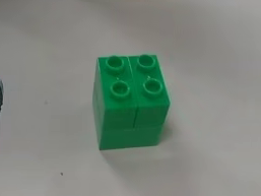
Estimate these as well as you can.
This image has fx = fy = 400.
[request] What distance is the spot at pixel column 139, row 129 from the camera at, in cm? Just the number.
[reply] 18.6
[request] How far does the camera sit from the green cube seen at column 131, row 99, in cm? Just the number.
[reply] 17.4
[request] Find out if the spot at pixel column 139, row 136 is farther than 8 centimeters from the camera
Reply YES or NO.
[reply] YES
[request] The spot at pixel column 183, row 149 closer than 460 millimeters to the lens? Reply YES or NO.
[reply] YES
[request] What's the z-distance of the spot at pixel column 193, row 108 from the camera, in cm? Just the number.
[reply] 21.5
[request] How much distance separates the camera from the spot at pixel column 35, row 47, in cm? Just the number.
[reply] 22.5
